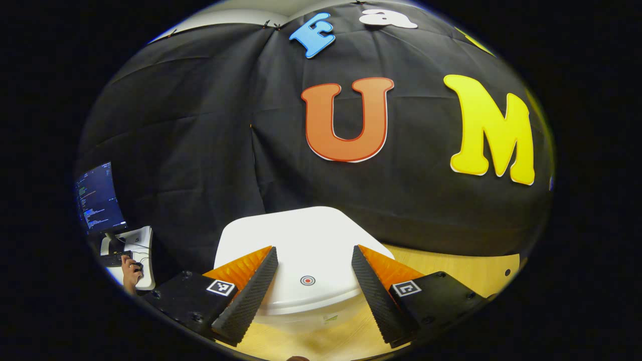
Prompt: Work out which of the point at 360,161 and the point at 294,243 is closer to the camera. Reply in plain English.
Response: The point at 360,161 and the point at 294,243 differ in depth, and the closer of them is the point at 294,243.

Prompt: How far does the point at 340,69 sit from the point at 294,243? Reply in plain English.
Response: The distance from the point at 294,243 to the point at 340,69 is 548 millimetres.

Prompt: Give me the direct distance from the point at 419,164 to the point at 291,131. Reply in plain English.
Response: The point at 291,131 lies at a distance from the point at 419,164 of about 443 millimetres.

